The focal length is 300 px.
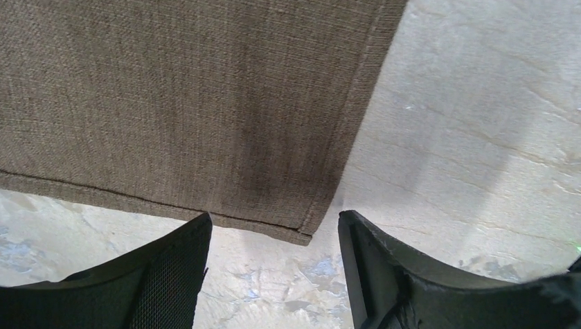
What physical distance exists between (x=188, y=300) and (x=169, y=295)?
0.02m

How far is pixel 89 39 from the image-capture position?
11.6cm

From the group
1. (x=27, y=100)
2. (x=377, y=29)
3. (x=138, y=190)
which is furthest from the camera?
(x=138, y=190)

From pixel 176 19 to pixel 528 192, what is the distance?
0.586 feet

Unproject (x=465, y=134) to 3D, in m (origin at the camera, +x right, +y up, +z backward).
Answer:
(0.078, 0.014, -0.130)

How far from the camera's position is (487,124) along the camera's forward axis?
127mm

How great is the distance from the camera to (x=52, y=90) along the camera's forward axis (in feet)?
0.43

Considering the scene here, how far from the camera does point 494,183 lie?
14.4 centimetres

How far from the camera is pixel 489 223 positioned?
16.0 centimetres

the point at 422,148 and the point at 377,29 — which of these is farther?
the point at 422,148

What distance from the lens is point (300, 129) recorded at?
0.439 feet

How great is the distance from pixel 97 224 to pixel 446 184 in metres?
0.20

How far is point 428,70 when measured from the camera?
0.12m

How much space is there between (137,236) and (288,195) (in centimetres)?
10.1

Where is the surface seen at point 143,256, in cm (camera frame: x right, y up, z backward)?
(-4.5, -2.8, -9.2)

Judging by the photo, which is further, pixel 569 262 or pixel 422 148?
pixel 569 262

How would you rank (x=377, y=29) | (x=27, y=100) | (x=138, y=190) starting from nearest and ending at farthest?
(x=377, y=29)
(x=27, y=100)
(x=138, y=190)

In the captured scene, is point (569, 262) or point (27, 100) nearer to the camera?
point (27, 100)

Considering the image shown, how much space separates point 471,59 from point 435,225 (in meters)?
0.09

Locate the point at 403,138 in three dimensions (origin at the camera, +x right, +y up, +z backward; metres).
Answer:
(0.051, 0.012, -0.133)

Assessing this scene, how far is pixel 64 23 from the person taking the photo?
0.11m

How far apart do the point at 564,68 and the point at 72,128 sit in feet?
0.69

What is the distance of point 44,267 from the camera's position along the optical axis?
0.682 feet
